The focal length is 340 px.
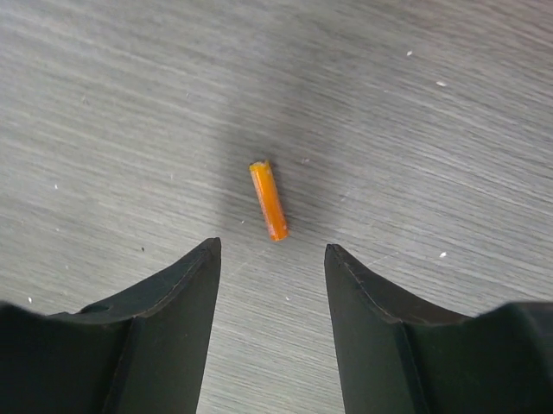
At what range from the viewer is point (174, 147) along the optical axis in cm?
17.7

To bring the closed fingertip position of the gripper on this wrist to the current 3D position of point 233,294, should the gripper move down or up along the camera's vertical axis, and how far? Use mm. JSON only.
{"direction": "down", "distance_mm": 34}

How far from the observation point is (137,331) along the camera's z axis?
61mm

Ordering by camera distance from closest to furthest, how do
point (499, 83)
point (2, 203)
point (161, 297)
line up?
1. point (161, 297)
2. point (499, 83)
3. point (2, 203)

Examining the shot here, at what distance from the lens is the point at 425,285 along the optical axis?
192 millimetres

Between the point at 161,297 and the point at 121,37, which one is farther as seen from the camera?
the point at 121,37

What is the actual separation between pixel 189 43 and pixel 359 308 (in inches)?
5.74

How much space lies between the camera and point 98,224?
7.53 inches

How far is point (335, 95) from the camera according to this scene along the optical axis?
0.166 meters

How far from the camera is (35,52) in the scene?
168 millimetres

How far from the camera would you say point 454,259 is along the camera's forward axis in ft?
0.612

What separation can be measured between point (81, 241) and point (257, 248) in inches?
4.02

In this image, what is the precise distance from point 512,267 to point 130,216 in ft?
0.705

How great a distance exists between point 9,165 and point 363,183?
193mm

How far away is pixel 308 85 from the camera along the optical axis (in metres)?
0.166

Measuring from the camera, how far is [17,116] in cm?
17.7

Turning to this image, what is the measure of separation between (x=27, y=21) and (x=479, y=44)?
8.56 inches

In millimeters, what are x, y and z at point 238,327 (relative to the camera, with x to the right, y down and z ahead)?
(-24, 73, 205)

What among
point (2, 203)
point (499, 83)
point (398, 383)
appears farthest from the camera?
point (2, 203)

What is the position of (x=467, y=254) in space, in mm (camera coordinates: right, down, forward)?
(105, 26, 185)

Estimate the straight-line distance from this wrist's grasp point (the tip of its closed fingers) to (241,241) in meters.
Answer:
0.044

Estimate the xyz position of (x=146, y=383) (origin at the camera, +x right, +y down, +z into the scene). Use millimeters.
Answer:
(-27, 36, 68)

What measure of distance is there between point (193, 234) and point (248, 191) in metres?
0.040

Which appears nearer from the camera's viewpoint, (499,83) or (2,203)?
(499,83)

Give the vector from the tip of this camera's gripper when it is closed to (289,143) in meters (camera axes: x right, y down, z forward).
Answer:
(0.009, -0.050, 0.024)

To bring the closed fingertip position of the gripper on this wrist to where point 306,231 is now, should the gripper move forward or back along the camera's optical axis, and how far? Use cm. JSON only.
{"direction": "forward", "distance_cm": 3.7}

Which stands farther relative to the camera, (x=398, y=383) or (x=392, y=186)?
(x=392, y=186)
